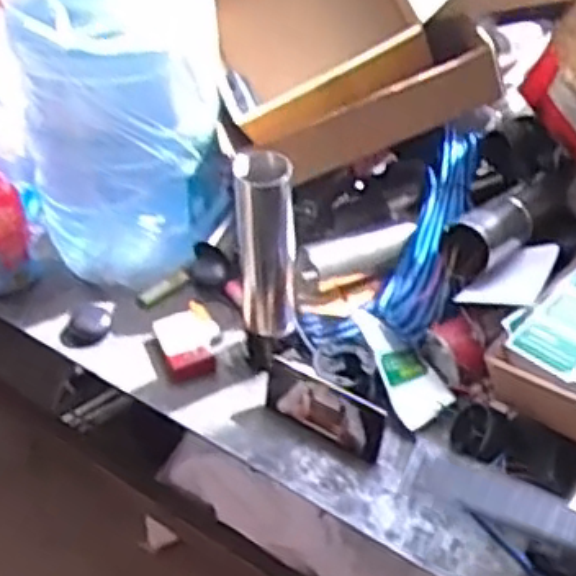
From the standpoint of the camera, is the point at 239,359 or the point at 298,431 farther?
the point at 239,359

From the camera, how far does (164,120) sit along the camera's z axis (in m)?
1.216

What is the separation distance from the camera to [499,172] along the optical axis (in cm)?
129.2

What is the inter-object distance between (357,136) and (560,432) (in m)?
0.501

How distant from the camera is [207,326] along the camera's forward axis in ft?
4.116

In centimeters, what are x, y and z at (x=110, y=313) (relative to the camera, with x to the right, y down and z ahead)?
(-24.2, 3.5, 127.3)

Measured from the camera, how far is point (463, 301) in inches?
44.24

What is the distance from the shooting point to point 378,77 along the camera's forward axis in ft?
4.096

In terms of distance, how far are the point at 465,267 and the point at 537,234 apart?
16.8 cm

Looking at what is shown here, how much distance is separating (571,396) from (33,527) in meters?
1.067

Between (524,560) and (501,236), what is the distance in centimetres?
40.9

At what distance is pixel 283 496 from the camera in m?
1.423

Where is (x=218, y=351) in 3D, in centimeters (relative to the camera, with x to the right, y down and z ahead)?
(-9.4, 8.5, 126.0)

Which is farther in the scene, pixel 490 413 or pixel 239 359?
pixel 239 359

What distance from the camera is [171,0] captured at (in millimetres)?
1221

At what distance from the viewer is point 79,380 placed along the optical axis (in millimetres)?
2002

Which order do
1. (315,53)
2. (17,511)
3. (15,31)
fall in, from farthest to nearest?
(17,511) → (315,53) → (15,31)

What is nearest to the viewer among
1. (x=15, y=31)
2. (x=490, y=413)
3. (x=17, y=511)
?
(x=490, y=413)

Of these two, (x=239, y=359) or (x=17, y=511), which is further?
(x=17, y=511)

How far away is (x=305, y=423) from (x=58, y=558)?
0.764 meters

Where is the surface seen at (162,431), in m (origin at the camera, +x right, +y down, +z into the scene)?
(-0.241, 0.276, 1.796)

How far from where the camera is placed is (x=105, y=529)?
169.6 centimetres

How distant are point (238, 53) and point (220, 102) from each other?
19.0cm
